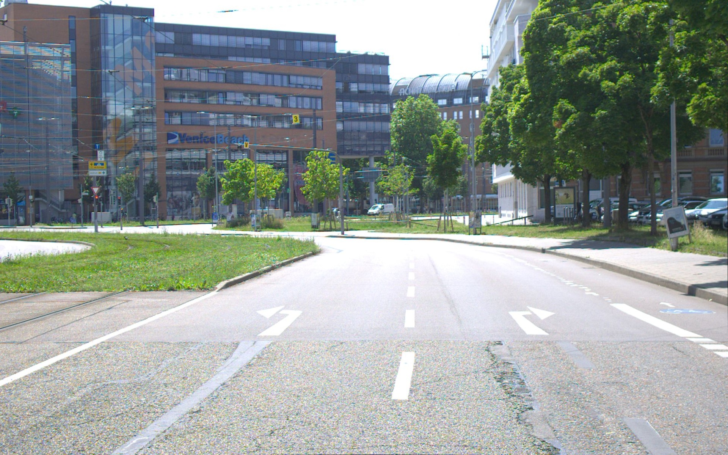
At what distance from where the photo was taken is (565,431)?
28.4 feet

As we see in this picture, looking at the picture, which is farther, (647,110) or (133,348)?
(647,110)

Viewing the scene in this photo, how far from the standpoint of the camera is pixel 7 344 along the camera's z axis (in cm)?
1415

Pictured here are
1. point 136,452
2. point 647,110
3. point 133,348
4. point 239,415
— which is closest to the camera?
point 136,452

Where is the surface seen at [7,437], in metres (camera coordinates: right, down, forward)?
(-2.29, 1.38, 8.42)

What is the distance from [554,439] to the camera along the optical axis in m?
8.32

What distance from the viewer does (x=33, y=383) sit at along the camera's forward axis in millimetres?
10981

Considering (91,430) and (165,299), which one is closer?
(91,430)

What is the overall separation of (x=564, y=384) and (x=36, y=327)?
25.6ft

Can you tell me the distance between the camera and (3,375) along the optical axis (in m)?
11.6

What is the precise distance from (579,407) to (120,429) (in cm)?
336

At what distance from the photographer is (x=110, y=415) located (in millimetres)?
9393

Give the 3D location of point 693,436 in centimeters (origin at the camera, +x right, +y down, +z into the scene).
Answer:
(217, 139, 849)

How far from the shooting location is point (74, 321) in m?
17.1

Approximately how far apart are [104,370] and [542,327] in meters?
6.48

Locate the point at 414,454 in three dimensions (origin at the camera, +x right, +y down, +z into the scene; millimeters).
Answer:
(326, 1400, 7926)

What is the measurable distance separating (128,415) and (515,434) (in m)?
2.82

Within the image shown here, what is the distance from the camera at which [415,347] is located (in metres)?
13.6

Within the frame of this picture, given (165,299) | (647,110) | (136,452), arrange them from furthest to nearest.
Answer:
1. (647,110)
2. (165,299)
3. (136,452)

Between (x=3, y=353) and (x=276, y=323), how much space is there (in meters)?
4.21

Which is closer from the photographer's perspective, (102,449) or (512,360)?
(102,449)

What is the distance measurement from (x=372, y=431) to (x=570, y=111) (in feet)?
132

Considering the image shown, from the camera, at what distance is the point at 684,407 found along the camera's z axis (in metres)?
9.76
